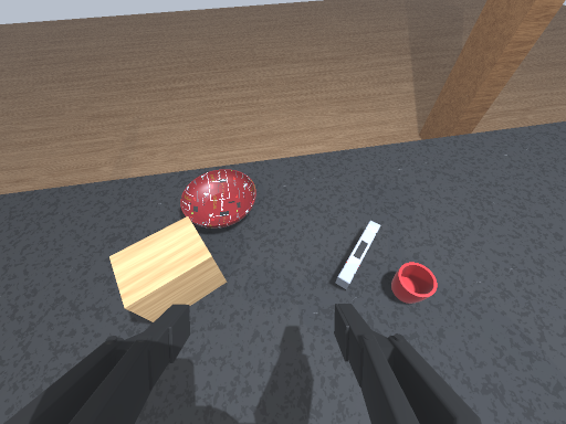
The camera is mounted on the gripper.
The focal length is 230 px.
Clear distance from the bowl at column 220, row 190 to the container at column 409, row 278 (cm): 18.2
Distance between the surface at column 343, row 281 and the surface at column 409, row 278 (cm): 8.0
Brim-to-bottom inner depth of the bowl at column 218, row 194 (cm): 2.3
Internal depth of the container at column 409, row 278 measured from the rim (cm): 2.7
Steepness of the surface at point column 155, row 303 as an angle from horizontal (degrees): 90
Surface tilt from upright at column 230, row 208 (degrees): 90
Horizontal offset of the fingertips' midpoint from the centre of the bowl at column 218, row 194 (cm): 18.4
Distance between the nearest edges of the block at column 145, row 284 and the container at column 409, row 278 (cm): 18.0
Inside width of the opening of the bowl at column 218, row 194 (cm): 9.6
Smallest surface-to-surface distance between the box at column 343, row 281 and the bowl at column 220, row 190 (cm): 13.2
